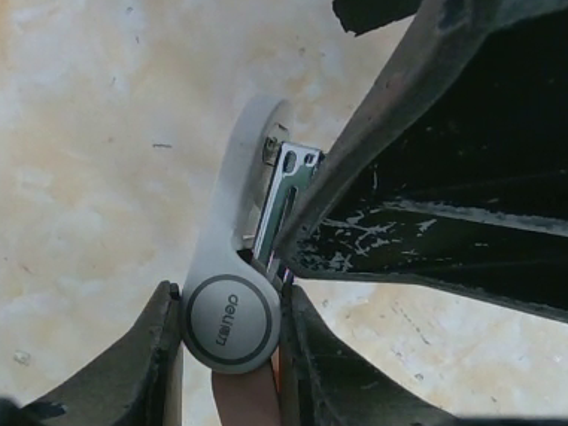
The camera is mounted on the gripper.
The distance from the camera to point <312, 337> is 106 millimeters.
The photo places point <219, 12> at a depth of 231 millimeters.
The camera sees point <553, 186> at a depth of 82 millimeters.
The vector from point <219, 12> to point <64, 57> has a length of 65 millimeters.
